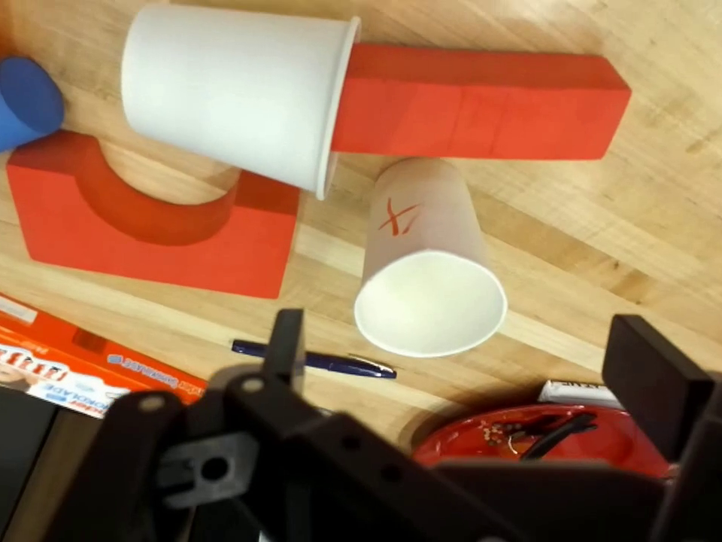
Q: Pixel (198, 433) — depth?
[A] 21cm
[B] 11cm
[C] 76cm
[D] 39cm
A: [B] 11cm
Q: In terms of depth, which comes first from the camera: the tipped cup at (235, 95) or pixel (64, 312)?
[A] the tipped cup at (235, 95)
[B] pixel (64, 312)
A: [A] the tipped cup at (235, 95)
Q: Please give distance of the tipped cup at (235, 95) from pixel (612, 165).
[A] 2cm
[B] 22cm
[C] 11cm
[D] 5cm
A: [B] 22cm
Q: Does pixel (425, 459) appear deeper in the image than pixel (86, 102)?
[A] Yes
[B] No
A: [A] Yes
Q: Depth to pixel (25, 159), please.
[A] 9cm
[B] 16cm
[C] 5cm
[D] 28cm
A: [D] 28cm
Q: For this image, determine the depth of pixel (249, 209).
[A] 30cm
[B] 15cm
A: [A] 30cm
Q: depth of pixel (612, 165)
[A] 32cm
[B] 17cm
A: [A] 32cm
